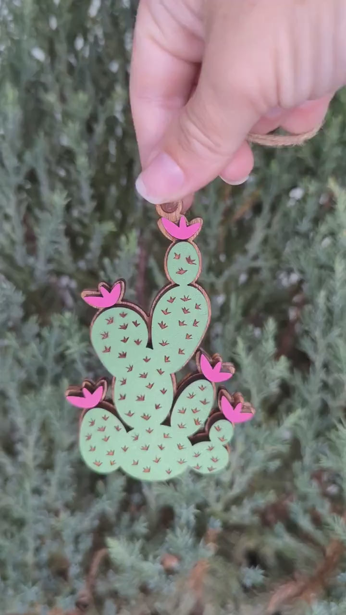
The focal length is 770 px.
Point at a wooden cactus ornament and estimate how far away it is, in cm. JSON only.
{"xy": [149, 372], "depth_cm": 26.8}
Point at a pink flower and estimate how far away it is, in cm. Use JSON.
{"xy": [103, 296], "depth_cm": 25.7}
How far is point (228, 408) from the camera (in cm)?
27.2
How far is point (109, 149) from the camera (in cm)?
33.4
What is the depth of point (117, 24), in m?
0.336
